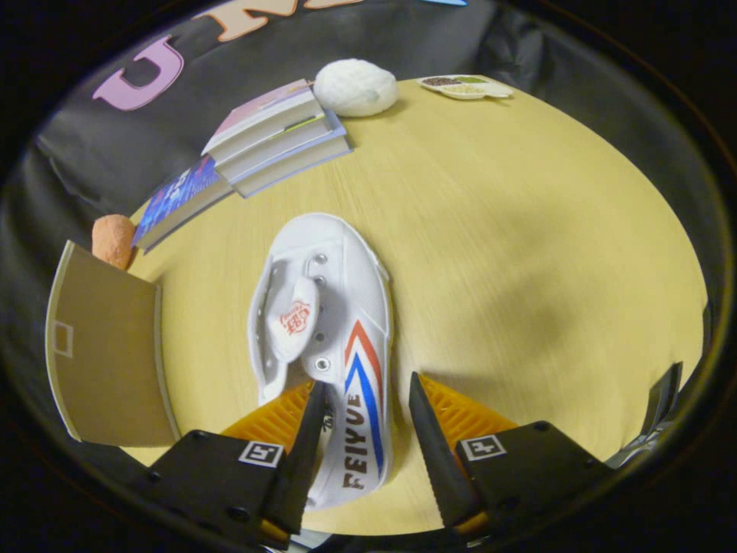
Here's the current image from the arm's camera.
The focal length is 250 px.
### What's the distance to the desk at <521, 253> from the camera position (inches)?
7.1 inches

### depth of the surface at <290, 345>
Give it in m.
0.126 metres

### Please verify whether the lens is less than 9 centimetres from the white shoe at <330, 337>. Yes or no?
no

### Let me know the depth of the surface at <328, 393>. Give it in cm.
12.7 centimetres

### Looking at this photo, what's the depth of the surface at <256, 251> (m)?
0.254 metres

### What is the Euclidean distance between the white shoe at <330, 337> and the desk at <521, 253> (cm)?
16.7 centimetres

